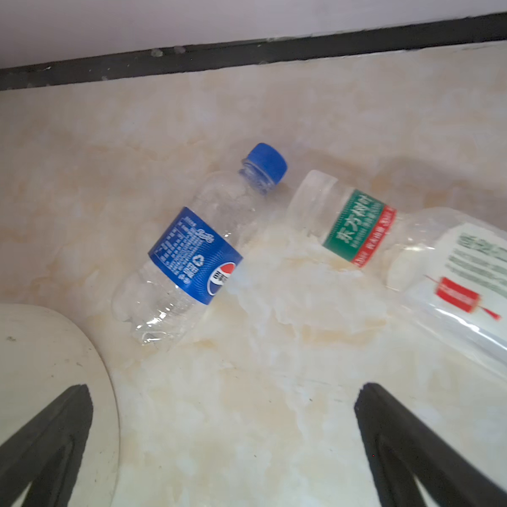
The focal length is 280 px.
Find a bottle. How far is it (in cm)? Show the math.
Location: (161, 298)
Edges: (174, 218), (234, 268)
Span in pixels = √((234 − 174)² + (268 − 218)²) = 78 px
Real span ≈ 5.3 cm
Distance from the camera = focal length × real span ÷ span in pixels = 280 × 5.3 ÷ 78 = 19.0 cm
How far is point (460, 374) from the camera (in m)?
0.185
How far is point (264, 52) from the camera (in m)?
0.270
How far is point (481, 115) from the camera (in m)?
0.206
